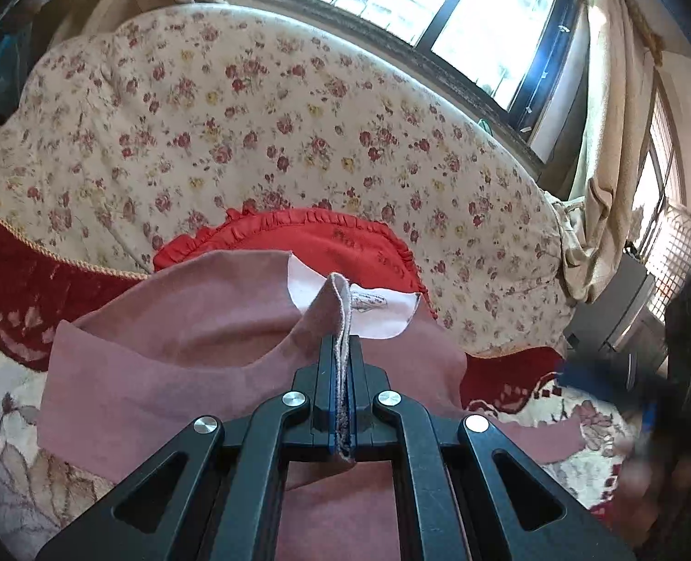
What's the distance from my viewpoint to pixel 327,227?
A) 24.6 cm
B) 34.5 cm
B
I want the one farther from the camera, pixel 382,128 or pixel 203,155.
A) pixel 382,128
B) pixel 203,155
A
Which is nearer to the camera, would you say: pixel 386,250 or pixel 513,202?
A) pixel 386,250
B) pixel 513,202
A
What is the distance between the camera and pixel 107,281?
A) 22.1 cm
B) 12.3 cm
A
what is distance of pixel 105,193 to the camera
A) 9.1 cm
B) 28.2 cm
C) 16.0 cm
B
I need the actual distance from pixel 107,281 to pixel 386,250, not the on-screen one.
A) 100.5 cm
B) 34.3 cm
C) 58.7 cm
B
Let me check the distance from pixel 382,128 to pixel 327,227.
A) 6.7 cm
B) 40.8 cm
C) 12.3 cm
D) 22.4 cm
D
